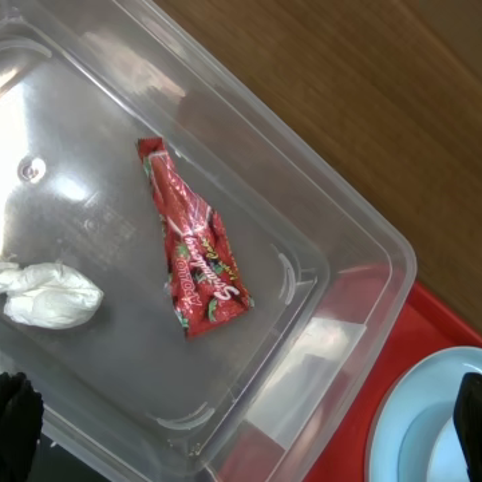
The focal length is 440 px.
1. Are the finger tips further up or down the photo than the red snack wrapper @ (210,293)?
Down.
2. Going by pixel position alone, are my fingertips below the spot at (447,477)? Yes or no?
No.
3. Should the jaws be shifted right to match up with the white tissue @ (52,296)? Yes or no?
No.
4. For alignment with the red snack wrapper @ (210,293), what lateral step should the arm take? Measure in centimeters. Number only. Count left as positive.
2.6
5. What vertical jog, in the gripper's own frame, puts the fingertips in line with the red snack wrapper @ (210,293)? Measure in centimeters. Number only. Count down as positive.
9.0
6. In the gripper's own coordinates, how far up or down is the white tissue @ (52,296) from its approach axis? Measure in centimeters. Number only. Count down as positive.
6.4
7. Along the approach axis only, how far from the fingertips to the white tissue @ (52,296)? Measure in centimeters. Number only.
13.7
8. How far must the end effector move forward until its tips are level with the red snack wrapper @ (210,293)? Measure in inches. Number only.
7.1
